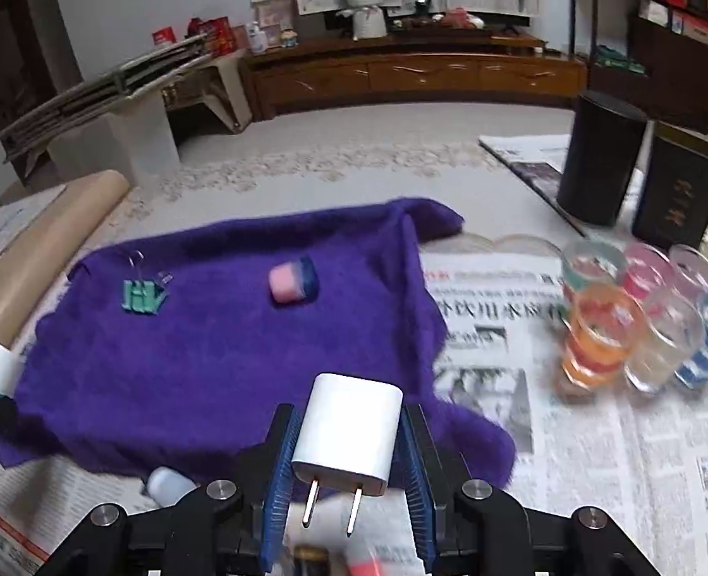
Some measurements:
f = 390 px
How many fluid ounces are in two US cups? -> Two US cups hold 16 US fluid ounces.
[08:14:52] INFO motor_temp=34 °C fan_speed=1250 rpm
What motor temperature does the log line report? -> 34 °C
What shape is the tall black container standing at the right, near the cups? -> Roughly cylindrical
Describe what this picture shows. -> A gripper holds a white two-prong plug above a table with a purple cloth, newspapers, colourful clear cups and a few small items, with a wooden cabinet in the background.
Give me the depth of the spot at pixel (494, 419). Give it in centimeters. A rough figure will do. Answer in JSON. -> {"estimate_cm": 20}
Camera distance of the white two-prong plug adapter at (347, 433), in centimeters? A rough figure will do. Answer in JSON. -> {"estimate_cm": 10}
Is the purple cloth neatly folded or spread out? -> The purple cloth is spread out, with some rumpled edges.
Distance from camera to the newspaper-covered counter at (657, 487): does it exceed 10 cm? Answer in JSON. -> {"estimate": true}
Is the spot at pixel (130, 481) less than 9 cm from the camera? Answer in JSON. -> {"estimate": false}
